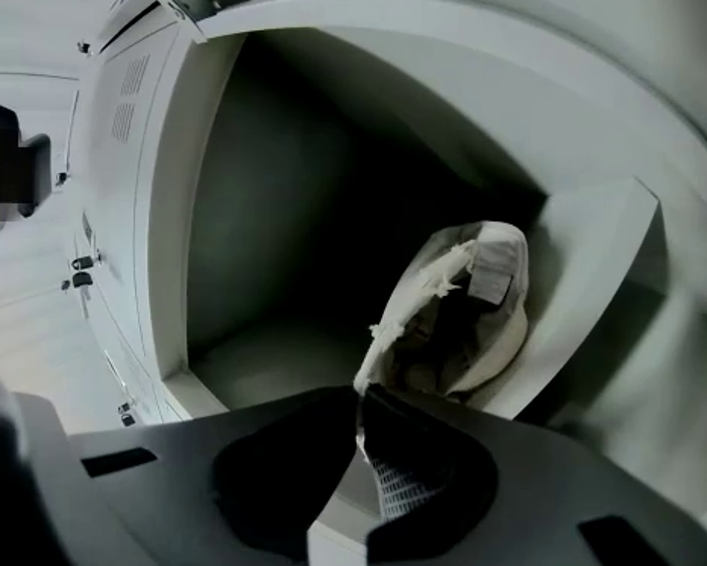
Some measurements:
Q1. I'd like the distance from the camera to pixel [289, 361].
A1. approximately 240 millimetres

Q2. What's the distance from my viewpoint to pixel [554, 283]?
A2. approximately 109 millimetres

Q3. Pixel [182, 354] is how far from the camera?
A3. approximately 161 millimetres

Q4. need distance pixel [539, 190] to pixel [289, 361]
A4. approximately 286 millimetres

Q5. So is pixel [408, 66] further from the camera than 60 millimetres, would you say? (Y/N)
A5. Y

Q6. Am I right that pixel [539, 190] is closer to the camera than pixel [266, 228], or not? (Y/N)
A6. Y

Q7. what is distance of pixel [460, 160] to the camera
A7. approximately 180 millimetres

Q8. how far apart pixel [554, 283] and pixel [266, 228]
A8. approximately 239 millimetres

